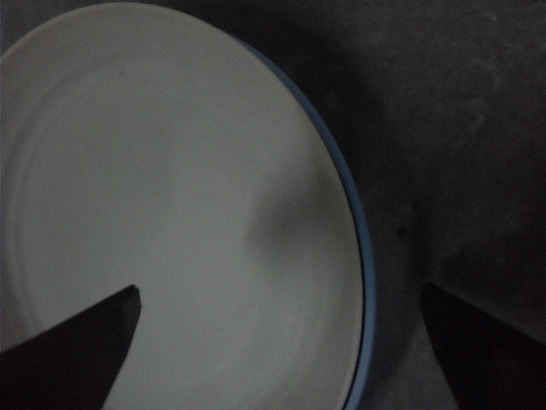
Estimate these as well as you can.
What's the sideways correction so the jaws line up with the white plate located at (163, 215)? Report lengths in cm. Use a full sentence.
Laterally, the white plate located at (163, 215) lies away from the gripper tips by 5.3 cm to the left.

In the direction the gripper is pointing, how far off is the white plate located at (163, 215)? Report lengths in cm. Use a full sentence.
Looking down the gripper's axis, the fingertips are behind the white plate located at (163, 215) by 5.4 cm.

